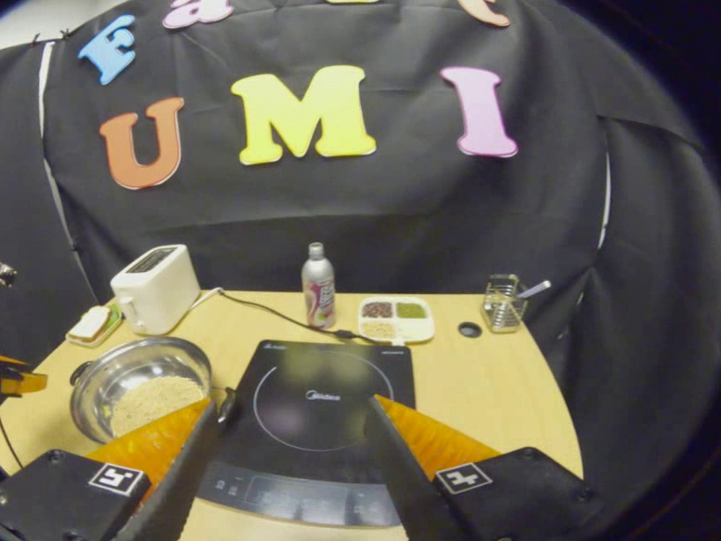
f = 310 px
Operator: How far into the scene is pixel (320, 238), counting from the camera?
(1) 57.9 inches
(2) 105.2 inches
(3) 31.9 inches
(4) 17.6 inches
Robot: (3)
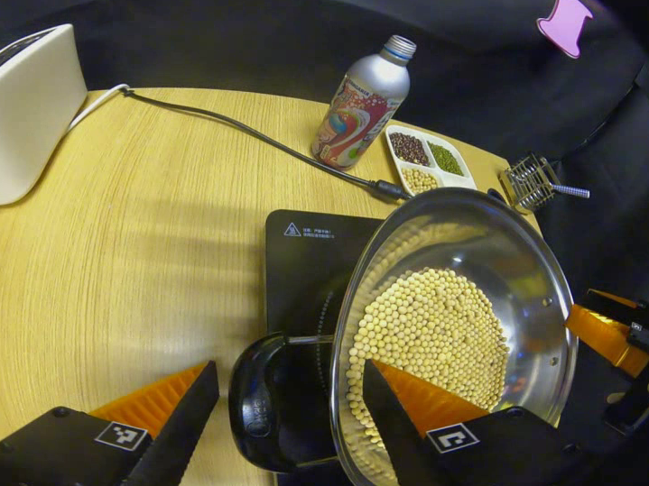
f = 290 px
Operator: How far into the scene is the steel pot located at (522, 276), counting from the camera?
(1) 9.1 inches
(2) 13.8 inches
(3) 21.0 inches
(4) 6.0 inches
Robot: (1)
